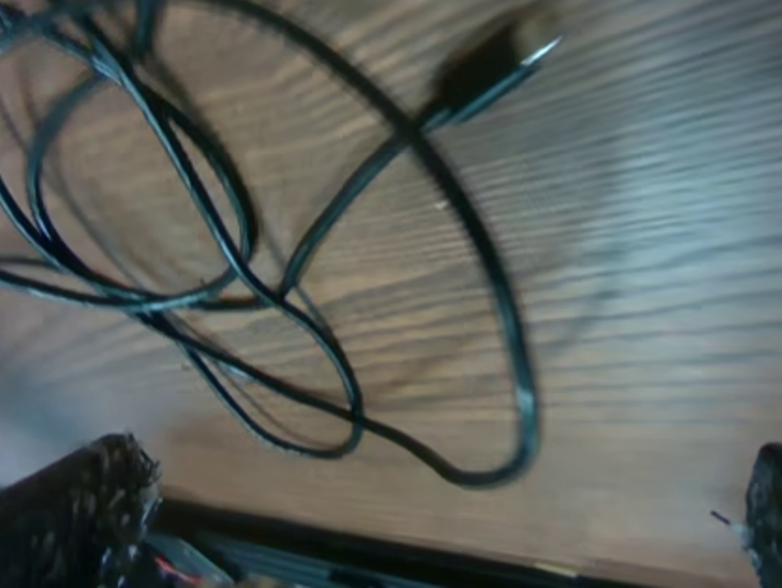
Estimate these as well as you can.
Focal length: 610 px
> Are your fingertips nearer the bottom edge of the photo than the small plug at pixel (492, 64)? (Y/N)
Y
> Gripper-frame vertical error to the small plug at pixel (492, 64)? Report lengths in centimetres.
5.2 cm up
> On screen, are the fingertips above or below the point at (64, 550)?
above
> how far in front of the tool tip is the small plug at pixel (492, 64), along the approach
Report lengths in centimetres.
7.0 cm
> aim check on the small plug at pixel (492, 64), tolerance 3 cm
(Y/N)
N
